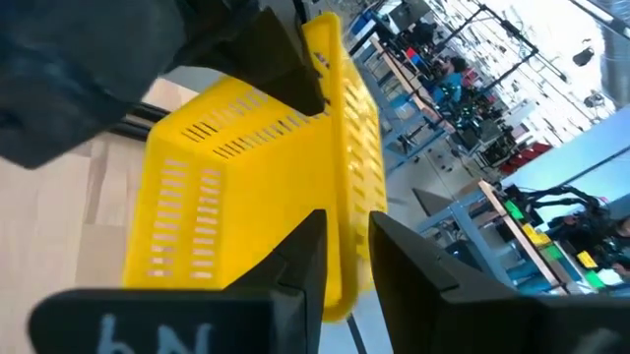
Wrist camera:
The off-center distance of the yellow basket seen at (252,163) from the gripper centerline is 54 millimeters to the left.
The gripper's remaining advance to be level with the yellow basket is 125 millimeters.
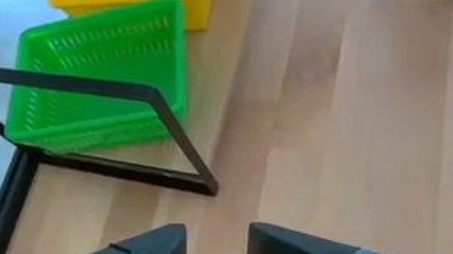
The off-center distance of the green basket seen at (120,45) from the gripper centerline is 64 millimeters to the left.
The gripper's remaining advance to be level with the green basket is 353 millimeters.
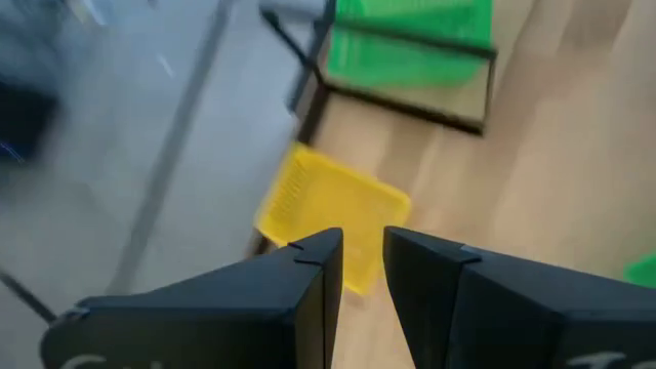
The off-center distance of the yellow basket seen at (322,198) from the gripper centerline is 23 millimeters to the left.
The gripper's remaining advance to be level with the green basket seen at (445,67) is 247 millimeters.
